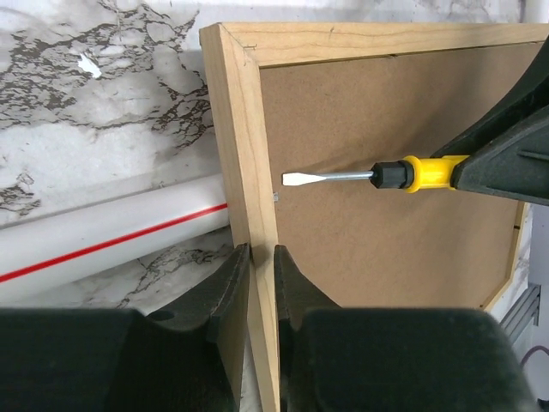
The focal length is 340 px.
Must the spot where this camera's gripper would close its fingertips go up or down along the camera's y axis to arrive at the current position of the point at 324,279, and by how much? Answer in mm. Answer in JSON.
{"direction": "down", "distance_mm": 22}

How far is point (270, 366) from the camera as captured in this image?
0.580ft

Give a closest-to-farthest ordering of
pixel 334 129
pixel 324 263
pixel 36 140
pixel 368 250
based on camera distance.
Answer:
pixel 36 140 < pixel 334 129 < pixel 324 263 < pixel 368 250

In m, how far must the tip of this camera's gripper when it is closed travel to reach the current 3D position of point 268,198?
0.024

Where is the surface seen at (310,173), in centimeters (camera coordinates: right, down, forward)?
(1.7, -1.8, 17.0)

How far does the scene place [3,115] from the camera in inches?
4.66

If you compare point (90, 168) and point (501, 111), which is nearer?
point (90, 168)

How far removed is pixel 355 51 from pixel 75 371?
0.170 m

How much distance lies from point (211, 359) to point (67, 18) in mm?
137

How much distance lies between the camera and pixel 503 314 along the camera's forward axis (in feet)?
1.780

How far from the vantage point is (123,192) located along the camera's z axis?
14.8cm

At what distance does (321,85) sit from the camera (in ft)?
0.528

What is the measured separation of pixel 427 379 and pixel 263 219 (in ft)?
0.402

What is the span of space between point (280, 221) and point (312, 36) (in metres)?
0.084

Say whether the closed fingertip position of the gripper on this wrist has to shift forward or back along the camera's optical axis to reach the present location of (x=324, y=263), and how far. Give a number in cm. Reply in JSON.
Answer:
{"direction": "forward", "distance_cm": 4.8}

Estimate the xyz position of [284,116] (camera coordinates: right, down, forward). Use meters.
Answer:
(0.003, -0.042, 0.151)

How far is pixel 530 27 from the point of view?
0.306 metres

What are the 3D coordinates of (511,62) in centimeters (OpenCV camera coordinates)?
(21.6, -13.7, 30.7)

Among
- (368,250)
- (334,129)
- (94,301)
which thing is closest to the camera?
(94,301)

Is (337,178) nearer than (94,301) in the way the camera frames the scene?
No

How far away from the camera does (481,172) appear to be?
17.3 centimetres

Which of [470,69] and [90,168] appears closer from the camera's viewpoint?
[90,168]

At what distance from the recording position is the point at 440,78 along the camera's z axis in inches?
9.13

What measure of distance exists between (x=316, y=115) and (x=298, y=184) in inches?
1.37

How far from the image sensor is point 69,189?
0.134m

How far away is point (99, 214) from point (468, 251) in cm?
36.0

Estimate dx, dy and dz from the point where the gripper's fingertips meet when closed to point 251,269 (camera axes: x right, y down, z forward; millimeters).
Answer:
(-5, 9, 6)
